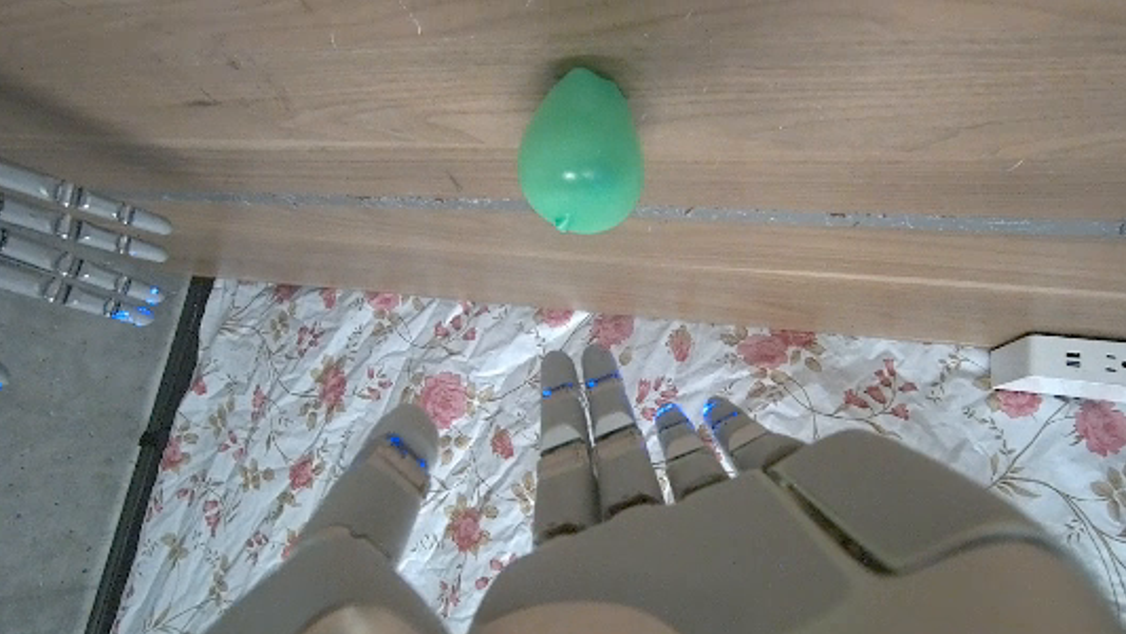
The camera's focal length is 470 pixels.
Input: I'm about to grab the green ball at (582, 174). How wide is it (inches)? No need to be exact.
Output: ~3 in
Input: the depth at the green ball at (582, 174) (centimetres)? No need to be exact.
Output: ~25 cm
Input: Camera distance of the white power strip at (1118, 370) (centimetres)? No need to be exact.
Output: ~48 cm
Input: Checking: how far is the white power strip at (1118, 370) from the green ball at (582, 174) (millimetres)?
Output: ~587 mm
